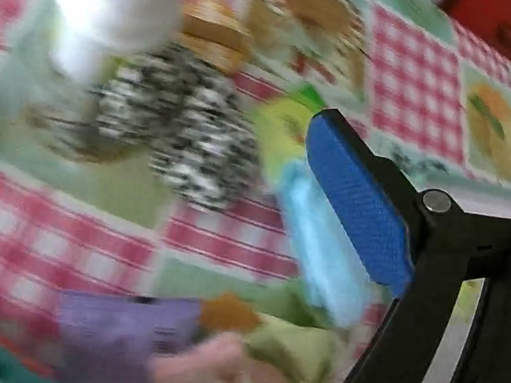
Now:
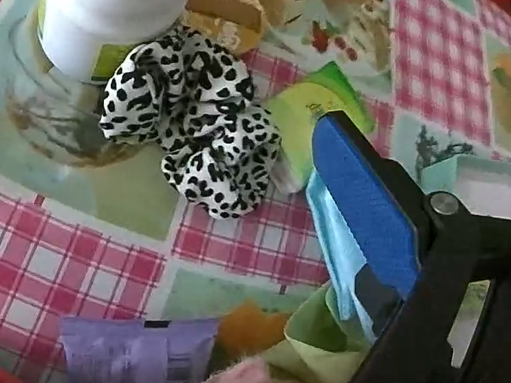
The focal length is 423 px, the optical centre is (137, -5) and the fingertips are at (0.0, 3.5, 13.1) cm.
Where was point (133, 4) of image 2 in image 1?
[134, 24]
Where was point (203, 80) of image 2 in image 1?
[195, 91]
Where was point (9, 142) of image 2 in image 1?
[22, 139]
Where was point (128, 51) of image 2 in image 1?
[130, 62]
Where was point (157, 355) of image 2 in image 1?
[145, 328]
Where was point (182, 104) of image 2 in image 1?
[177, 111]
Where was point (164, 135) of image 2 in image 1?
[160, 137]
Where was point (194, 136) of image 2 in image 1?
[187, 139]
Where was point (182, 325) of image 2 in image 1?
[168, 303]
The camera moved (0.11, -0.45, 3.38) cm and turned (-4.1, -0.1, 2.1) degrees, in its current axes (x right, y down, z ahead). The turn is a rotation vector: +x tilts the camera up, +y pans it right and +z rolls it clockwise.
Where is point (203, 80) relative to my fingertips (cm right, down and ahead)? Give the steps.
In image 1: (195, 91)
Lens distortion: small
Corrected for the turn = (195, 91) rotated by (4.1, 0.1, -2.1) degrees = (198, 57)
Parallax in y = 57 - 80 = -23 px
Pixels from centre = 57 - (-5) = 62 px
Depth = (focal length * move down - pixels from centre * move ahead) / parallax = (423 * (-0.45) - 62 * 3.38) / (-23) = (-190.35 - 209.56) / (-23) = -399.91 / (-23) = 17.4 cm
Right of the camera = (x - centre x) * depth / focal length = (203 - 137) * 17.4 / 423 = 2.7 cm
Down from the camera = (y - centre y) * depth / focal length = (80 - (-5)) * 17.4 / 423 = 3.5 cm
From the fingertips = (right, down, depth) - fingertips = (2.7, 3.5, 17.4) - (0.0, 3.5, 13.1) = (2.7, 0.0, 4.3) cm
Between the fingers? no
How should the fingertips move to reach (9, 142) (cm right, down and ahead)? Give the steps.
In image 1: (22, 139)
Lens distortion: significant, but it mostly cancels in the depth
Corrected for the turn = (22, 139) rotated by (4.1, 0.1, -2.1) degrees = (30, 110)
Parallax in y = 110 - 142 = -32 px
Pixels from centre = 110 - (-5) = 115 px
Depth = (focal length * move down - pixels from centre * move ahead) / parallax = (423 * (-0.45) - 115 * 3.38) / (-32) = (-190.35 - 388.7) / (-32) = -579.05 / (-32) = 18.1 cm
Right of the camera: about -5.9 cm
Down from the camera: about 6.8 cm
From the fingertips = (right, down, depth) - fingertips = (-5.9, 6.8, 18.1) - (0.0, 3.5, 13.1) = (-5.9, 3.3, 5.0) cm
Between the fingers? no
